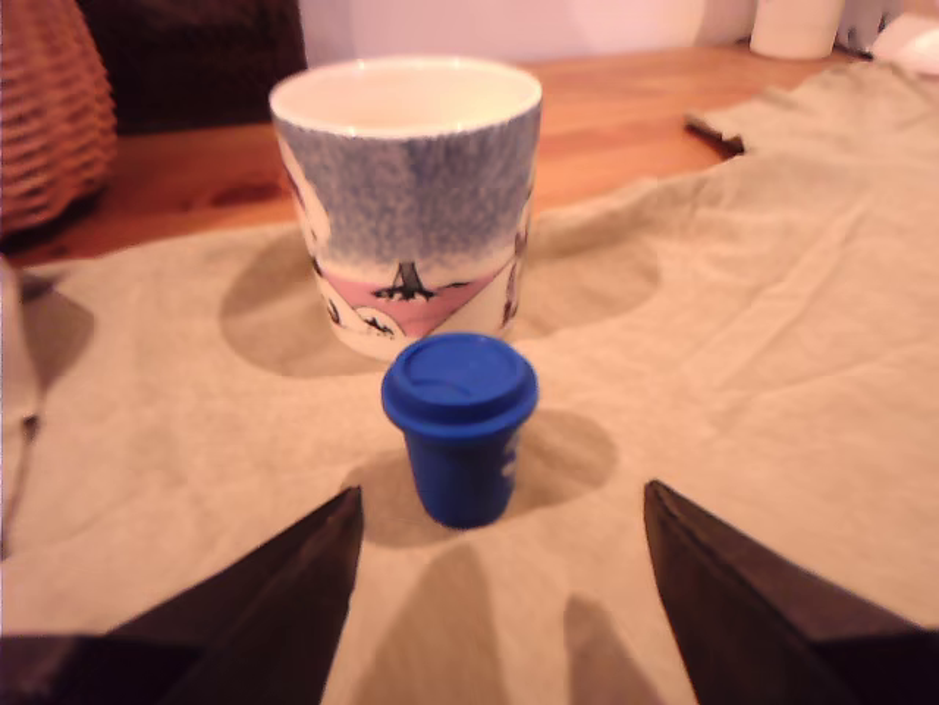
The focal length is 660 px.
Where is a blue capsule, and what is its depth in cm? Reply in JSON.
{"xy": [459, 429], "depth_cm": 13.7}
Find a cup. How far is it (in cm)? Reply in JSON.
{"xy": [407, 206], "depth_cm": 18.1}
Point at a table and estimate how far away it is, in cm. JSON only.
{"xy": [616, 118], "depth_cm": 44.4}
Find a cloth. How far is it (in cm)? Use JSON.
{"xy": [762, 366], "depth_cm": 21.4}
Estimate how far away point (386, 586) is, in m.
0.15
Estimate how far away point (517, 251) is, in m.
0.21
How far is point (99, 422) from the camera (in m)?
0.19
